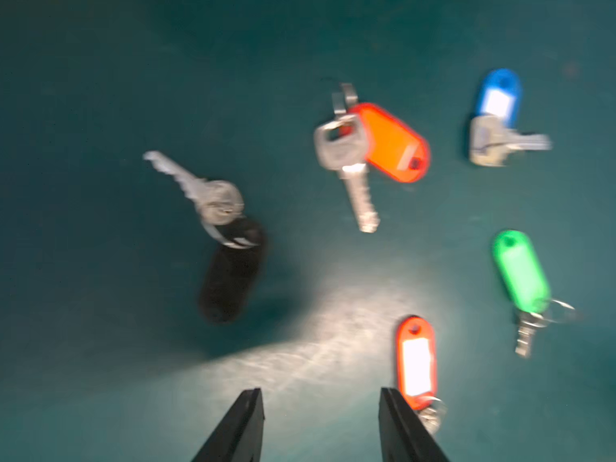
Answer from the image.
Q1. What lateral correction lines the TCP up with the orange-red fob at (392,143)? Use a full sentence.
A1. Measured sideways from the fingers, the position of the orange-red fob at (392,143) is 3.4 cm right.

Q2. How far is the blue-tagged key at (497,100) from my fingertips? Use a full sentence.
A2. The distance from the fingertips to the blue-tagged key at (497,100) is 15.4 cm.

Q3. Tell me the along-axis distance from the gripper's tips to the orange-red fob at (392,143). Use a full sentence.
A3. Only counting the approach direction, the orange-red fob at (392,143) is forward of the fingertip plane by 7.3 cm.

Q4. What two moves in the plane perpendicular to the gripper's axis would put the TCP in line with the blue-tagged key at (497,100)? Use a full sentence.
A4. The alignment correction needed for the blue-tagged key at (497,100) in gripper coordinates is 9.2 cm right and 8.1 cm up.

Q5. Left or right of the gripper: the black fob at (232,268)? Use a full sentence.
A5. From the hand's current position, the black fob at (232,268) is to the left.

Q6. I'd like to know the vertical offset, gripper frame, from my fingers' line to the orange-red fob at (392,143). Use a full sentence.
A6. Measured in the wrist cam image, the orange-red fob at (392,143)'s vertical distance from the end effector's aim line is 6.4 cm up.

